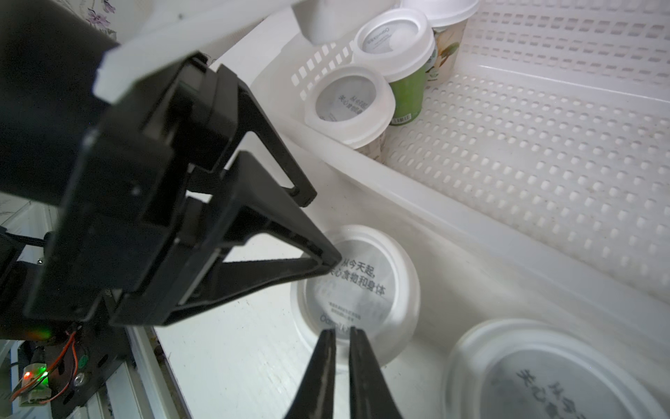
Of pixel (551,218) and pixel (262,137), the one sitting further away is pixel (551,218).
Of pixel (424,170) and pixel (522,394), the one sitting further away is pixel (424,170).
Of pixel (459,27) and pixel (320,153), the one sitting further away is pixel (459,27).
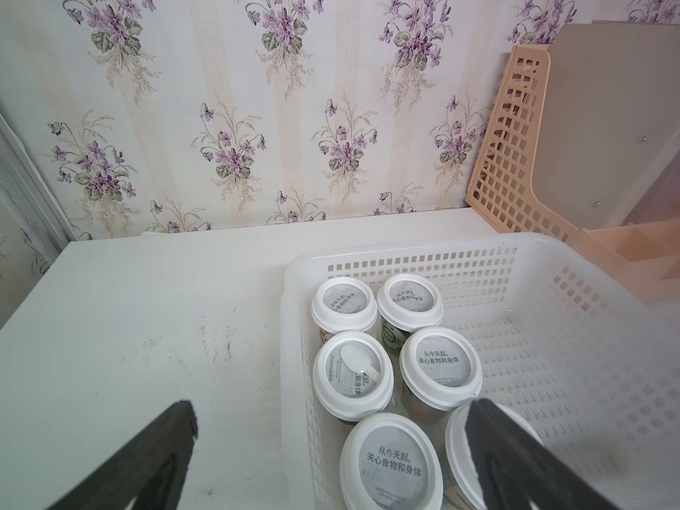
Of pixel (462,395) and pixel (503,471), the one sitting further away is pixel (462,395).
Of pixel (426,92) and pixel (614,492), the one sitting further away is pixel (426,92).
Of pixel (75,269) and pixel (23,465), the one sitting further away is pixel (75,269).
